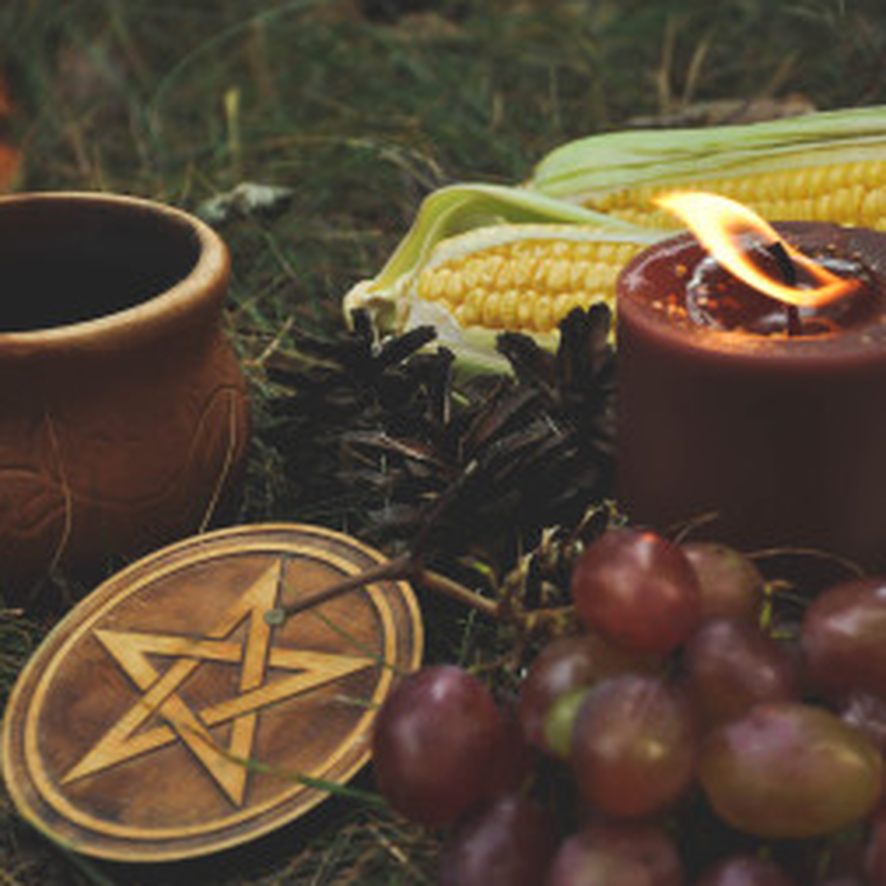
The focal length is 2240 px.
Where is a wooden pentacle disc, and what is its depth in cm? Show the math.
Position in the image: (208, 695)
Endpoints: (15, 800), (404, 583)
Span in the image = √((404 - 15)² + (800 - 583)²) = 445 px
Physical span ≈ 9.3 cm
Distance = focal length × physical span / span in the image = 2240 × 9.3 / 445 = 46.8 cm
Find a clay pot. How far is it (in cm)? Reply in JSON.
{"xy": [33, 386], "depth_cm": 47.9}
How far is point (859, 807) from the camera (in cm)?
39.5
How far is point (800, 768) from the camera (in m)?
0.393
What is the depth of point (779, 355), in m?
0.449
